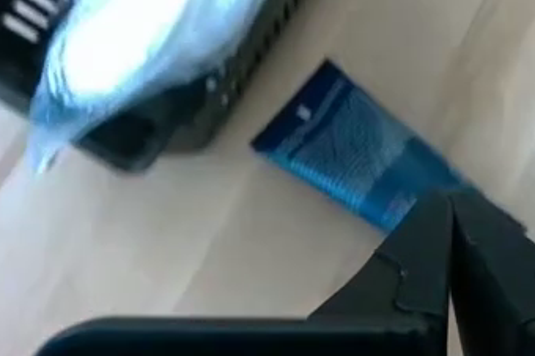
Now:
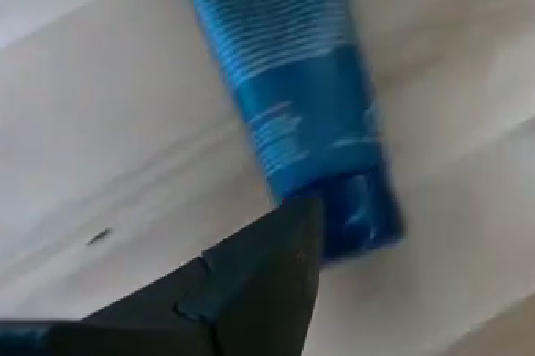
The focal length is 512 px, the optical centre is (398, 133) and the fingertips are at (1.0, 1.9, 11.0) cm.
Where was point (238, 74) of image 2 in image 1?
[355, 198]
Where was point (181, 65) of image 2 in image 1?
[309, 220]
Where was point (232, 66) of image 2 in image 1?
[348, 196]
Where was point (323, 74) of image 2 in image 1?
[409, 163]
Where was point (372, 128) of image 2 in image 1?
[460, 179]
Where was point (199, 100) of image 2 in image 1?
[338, 231]
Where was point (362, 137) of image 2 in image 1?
[460, 184]
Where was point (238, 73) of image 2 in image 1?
[354, 197]
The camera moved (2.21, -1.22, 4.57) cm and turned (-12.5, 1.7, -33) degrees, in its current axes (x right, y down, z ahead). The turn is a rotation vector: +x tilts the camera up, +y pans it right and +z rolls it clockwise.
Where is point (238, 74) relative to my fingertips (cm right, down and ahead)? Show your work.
Same point in image 1: (355, 198)
Lens distortion: small
Corrected for the turn = (355, 198) rotated by (12.5, -1.7, 33) degrees = (343, 53)
Shift in x = 343 - 238 = 105 px
Pixels from centre = 343 - 398 = -55 px
Depth = (focal length × move right - pixels from centre × move ahead) / shift = (512 × 2.21 - (-55) × 4.57) / 105 = (1131.52 - (-251.35)) / 105 = 1382.87 / 105 = 13.2 cm
Right of the camera = (x - centre x) × depth / focal length = (238 - 398) × 13.2 / 512 = -4.1 cm
Down from the camera = (y - centre y) × depth / focal length = (74 - 133) × 13.2 / 512 = -1.5 cm
From the fingertips = (right, down, depth) - fingertips = (-4.1, -1.5, 13.2) - (1.0, 1.9, 11.0) = (-5.1, -3.4, 2.2) cm
Would closing now pinch that exact spot? no
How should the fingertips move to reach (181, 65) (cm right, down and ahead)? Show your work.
Same point in image 1: (309, 220)
Lens distortion: small
Corrected for the turn = (309, 220) rotated by (12.5, -1.7, 33) degrees = (292, 47)
Shift in x = 292 - 181 = 111 px
Pixels from centre = 292 - 398 = -106 px
Depth = (focal length × move right - pixels from centre × move ahead) / shift = (512 × 2.21 - (-106) × 4.57) / 111 = (1131.52 - (-484.42)) / 111 = 1615.94 / 111 = 14.6 cm
Right of the camera = (x - centre x) × depth / focal length = (181 - 398) × 14.6 / 512 = -6.2 cm
Down from the camera = (y - centre y) × depth / focal length = (65 - 133) × 14.6 / 512 = -1.9 cm
From the fingertips = (right, down, depth) - fingertips = (-6.2, -1.9, 14.6) - (1.0, 1.9, 11.0) = (-7.2, -3.8, 3.6) cm
Would closing now pinch that exact spot? no
